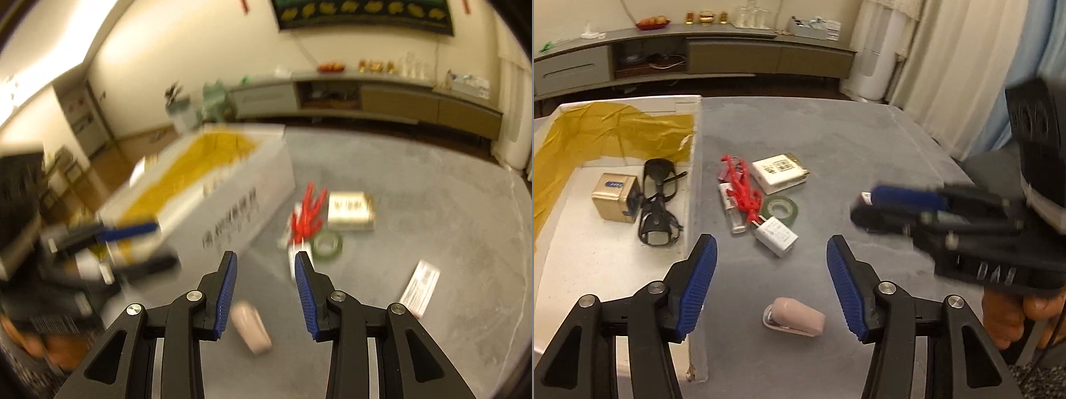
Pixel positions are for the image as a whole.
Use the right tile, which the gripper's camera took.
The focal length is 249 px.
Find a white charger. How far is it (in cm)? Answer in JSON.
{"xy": [776, 237], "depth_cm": 28.4}
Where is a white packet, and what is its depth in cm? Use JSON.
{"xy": [780, 174], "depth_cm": 35.9}
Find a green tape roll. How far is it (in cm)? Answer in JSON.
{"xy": [781, 207], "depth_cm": 33.8}
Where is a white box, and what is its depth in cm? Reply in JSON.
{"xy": [585, 264], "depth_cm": 22.1}
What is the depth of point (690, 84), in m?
1.57
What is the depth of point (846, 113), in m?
0.61
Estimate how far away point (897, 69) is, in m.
1.71
